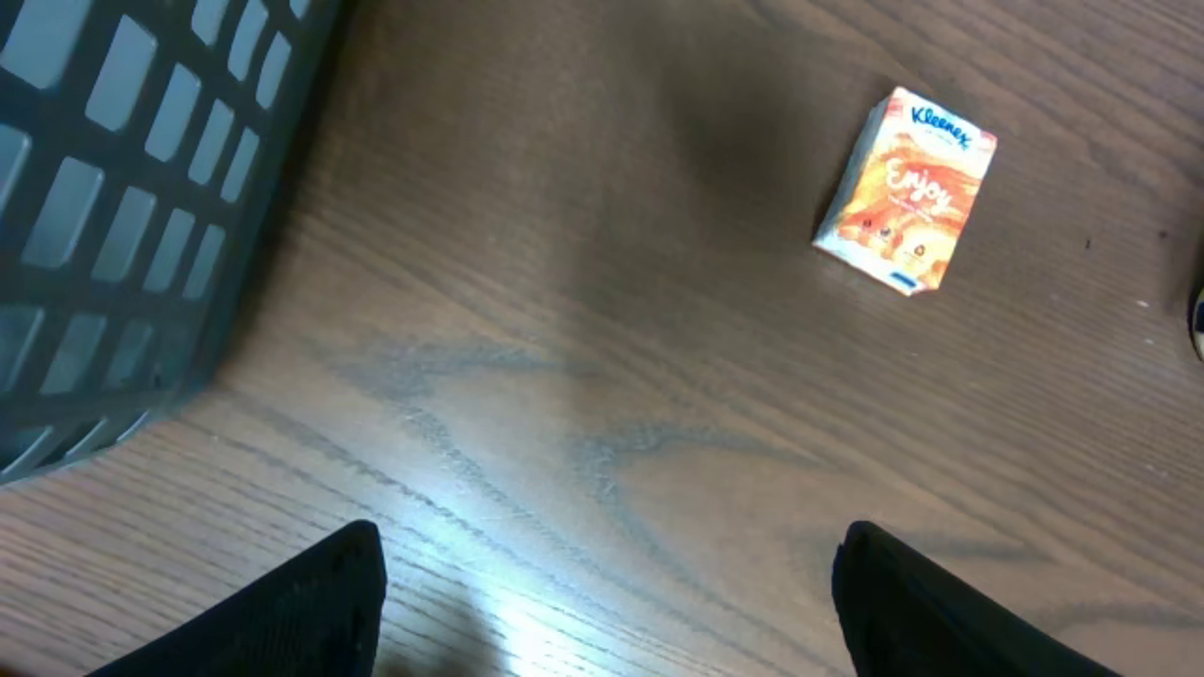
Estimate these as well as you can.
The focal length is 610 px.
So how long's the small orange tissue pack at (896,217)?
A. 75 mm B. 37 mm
A

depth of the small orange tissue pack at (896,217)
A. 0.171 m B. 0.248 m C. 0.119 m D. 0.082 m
B

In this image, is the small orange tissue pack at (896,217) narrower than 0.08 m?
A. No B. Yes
B

